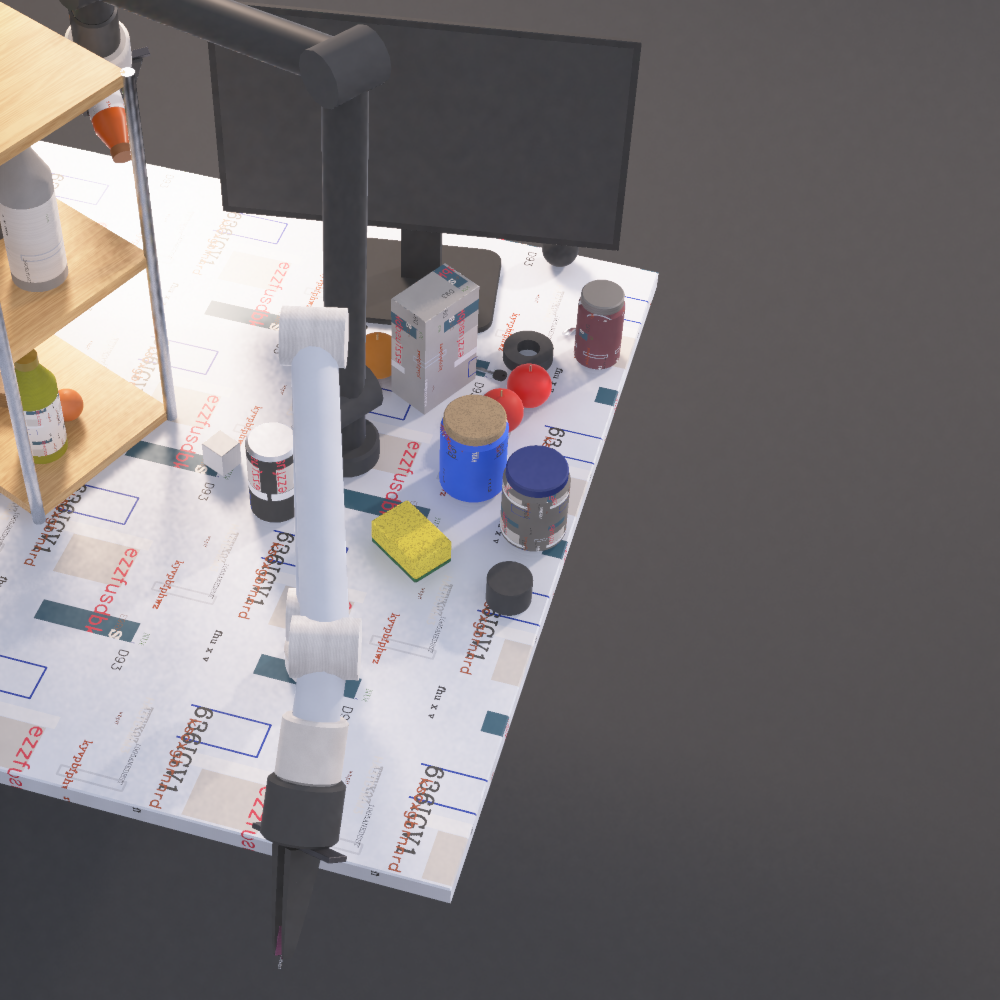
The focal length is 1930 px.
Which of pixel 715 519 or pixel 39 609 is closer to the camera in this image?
pixel 39 609

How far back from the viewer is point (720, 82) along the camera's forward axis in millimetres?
4125

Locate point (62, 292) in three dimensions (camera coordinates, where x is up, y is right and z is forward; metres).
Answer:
(0.245, -0.517, 2.287)

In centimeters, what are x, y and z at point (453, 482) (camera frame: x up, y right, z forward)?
(2.2, -5.9, 244.4)

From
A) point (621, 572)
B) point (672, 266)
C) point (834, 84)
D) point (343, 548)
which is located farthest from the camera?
point (834, 84)

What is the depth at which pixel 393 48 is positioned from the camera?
2.431m

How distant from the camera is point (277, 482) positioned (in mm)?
2372

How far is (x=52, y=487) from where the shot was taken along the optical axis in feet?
7.998

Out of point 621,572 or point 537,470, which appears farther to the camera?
point 621,572

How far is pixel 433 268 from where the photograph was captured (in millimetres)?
2712

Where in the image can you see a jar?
(473, 448)

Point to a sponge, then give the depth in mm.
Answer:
[411, 541], 2371 mm

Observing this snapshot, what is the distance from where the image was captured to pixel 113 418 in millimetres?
2521

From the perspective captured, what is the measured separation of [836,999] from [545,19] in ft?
7.752

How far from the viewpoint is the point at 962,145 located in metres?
4.013

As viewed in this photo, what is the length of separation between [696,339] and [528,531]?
1302 mm

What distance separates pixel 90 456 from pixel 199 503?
157 mm

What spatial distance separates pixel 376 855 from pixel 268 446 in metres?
0.531

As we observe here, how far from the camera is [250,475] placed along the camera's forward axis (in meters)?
2.382
